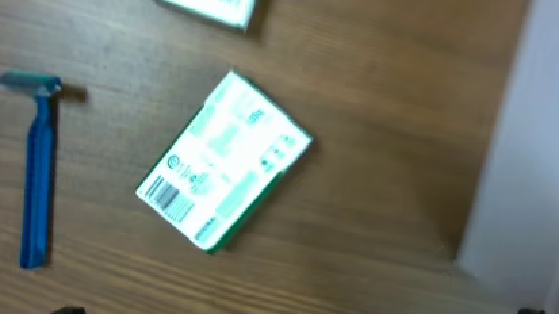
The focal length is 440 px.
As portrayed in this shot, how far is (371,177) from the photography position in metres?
0.264

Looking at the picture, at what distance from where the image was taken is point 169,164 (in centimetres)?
23.7

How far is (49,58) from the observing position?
259 millimetres

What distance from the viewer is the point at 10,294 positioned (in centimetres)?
27.2

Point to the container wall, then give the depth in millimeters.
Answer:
(546, 161), 202 millimeters

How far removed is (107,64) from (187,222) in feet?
0.338

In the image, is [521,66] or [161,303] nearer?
[521,66]

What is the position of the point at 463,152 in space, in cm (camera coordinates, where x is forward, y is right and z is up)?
(26.2, 11.2, 0.3)

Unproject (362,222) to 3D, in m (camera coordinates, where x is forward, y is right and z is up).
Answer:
(0.266, 0.051, -0.040)

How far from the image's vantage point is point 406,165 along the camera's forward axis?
263 millimetres

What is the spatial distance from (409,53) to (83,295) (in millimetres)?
245

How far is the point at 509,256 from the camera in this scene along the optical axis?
0.215m

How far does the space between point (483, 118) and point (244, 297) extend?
0.183 m

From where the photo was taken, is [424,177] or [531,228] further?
[424,177]

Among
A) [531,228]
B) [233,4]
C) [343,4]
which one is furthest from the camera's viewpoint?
[343,4]

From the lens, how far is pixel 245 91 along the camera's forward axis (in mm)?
234

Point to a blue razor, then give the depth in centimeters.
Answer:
(35, 187), 25.8 centimeters

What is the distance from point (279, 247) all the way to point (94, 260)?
0.113 m

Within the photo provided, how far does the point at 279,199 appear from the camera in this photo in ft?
0.870
